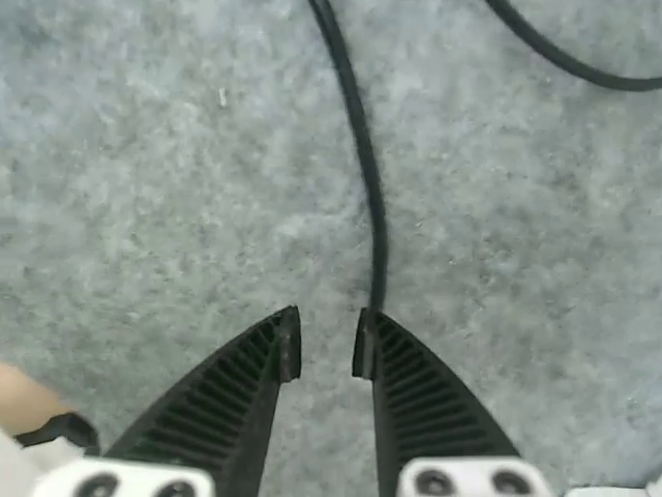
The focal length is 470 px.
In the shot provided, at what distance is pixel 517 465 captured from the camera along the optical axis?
0.077m

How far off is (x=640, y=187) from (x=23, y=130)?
0.600 feet

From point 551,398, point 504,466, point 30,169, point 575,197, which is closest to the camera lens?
point 504,466

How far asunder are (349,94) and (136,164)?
6.2 centimetres

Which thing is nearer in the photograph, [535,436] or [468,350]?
[468,350]

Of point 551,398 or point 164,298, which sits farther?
point 551,398

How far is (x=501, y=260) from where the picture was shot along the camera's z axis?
155mm

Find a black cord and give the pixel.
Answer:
[368, 175]

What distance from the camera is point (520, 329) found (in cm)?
16.7

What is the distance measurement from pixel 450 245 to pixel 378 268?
0.081 feet

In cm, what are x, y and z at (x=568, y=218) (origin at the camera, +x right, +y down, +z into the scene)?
(7.4, -1.0, 15.2)

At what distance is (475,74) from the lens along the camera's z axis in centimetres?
13.1

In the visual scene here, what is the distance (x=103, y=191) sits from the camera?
0.131 meters

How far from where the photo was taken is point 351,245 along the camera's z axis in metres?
0.146

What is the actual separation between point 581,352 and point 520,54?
11.0 cm

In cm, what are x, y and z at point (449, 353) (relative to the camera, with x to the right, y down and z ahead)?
(3.9, 3.7, 16.7)

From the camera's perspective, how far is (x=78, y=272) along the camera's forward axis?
0.455ft

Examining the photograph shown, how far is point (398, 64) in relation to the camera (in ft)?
0.420
